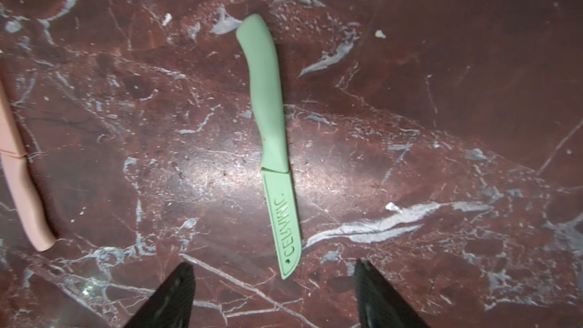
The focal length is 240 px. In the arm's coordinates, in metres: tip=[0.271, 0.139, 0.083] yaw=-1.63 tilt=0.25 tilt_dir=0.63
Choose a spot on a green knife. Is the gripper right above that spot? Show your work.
Green knife: at (254, 36)
Going straight down, the gripper lands at: (291, 189)
Error right in the picture ≈ -0.022 m
Error up in the picture ≈ 0.089 m
Picture right, in the arm's axes = (cos(yaw), sin(yaw)) = (cos(-1.63), sin(-1.63)) = (-0.059, -0.998)
Picture up, in the arm's axes = (-sin(yaw), cos(yaw)) = (0.998, -0.059)
Move = error right × picture right + error up × picture up = -0.022 × (-0.059, -0.998) + 0.089 × (0.998, -0.059) = (0.090, 0.017) m
New position = tip + move = (0.271, 0.139) + (0.090, 0.017) = (0.361, 0.156) m
Length of the move = √(0.090² + 0.017²) = 0.092 m
Lined up (within 0.02 m)? 0.092 ≥ 0.02, so no
